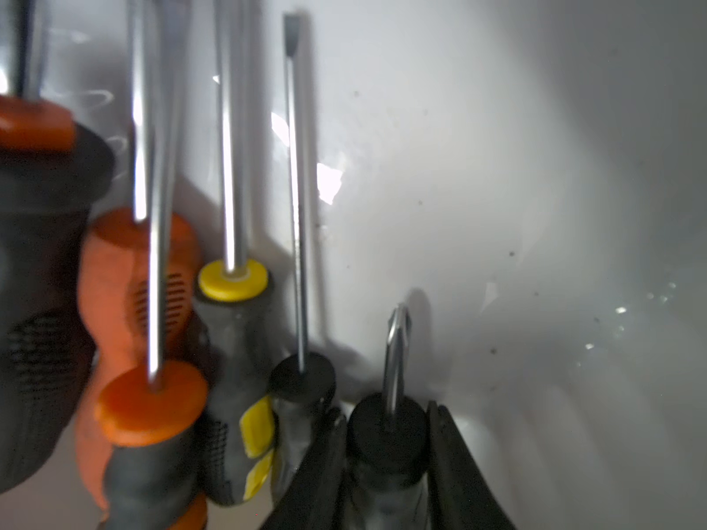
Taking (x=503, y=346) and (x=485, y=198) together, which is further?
(x=503, y=346)

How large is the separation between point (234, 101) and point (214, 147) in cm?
1.2

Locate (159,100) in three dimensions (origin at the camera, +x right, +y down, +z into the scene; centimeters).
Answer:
(-4.2, -3.4, 6.9)

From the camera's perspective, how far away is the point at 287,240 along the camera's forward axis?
0.09 metres

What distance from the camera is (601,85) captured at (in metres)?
0.06

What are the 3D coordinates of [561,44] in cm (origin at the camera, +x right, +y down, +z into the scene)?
(4.2, -4.2, 5.5)

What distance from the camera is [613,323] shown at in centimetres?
7.5

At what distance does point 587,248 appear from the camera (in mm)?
70

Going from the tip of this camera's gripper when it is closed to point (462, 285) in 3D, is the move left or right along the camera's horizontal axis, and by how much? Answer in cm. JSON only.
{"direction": "right", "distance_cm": 2.1}

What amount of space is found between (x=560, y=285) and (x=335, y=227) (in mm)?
63

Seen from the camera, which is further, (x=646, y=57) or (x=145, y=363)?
(x=145, y=363)

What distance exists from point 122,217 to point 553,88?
4.05 inches

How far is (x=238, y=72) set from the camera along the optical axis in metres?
0.07

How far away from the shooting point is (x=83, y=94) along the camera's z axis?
7.2 cm

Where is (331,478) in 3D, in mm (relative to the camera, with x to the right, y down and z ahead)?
(-5, 48, 74)

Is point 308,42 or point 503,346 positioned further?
point 503,346

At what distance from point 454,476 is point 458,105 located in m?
0.08

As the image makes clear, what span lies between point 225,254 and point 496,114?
0.241ft

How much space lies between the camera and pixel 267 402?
0.09m

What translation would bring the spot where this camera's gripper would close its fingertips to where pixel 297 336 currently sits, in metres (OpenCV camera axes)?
(-0.027, -0.028, 0.001)

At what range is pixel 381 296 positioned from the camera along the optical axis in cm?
9.0

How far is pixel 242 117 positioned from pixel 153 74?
1.9cm

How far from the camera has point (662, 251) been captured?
65mm

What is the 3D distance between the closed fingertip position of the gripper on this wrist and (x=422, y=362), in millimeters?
23
